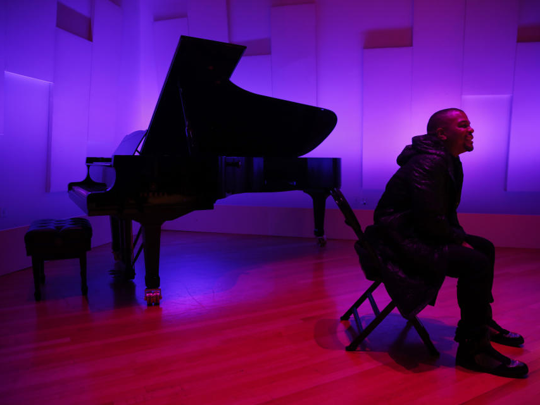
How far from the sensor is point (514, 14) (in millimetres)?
4493

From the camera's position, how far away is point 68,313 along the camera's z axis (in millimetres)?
2657

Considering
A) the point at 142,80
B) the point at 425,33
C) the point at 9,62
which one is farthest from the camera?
the point at 142,80

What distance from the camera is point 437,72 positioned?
187 inches

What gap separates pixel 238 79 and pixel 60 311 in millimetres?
3668

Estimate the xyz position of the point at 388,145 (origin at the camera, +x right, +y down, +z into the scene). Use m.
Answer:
(1.41, -0.68, 4.99)

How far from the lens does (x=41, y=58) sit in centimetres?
384

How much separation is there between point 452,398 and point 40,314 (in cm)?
236

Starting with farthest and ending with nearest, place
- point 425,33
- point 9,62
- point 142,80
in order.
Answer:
point 142,80 > point 425,33 > point 9,62

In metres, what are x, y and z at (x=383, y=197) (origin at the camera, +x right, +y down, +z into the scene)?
(0.57, -0.02, 2.07)

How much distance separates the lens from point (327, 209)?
5.29 metres

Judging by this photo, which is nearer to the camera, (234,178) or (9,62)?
(234,178)

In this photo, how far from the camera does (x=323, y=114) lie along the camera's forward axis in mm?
3323

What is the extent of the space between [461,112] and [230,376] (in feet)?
5.25

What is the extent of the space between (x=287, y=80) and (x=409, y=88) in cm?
145

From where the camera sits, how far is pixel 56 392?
174cm

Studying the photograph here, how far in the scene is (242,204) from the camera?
18.6ft

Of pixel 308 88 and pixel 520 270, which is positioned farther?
pixel 308 88

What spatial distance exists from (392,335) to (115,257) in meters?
2.45

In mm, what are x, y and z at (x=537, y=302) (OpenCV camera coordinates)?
(1825, 681, 2840)

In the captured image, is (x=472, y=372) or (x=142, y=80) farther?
(x=142, y=80)

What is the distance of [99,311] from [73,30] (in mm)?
3126

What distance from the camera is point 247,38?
17.7 feet
